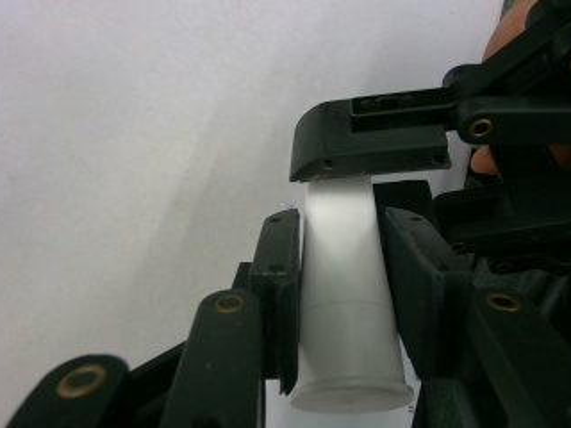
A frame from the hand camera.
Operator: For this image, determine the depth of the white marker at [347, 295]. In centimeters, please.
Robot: 7.4 centimeters
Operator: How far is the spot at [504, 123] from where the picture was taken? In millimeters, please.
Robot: 87 millimeters
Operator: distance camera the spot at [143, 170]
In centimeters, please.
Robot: 16.8 centimeters
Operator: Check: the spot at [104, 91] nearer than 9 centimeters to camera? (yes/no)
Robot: no
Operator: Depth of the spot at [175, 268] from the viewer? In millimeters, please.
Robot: 159 millimeters
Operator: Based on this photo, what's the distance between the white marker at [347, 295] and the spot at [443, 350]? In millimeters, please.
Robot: 20 millimeters
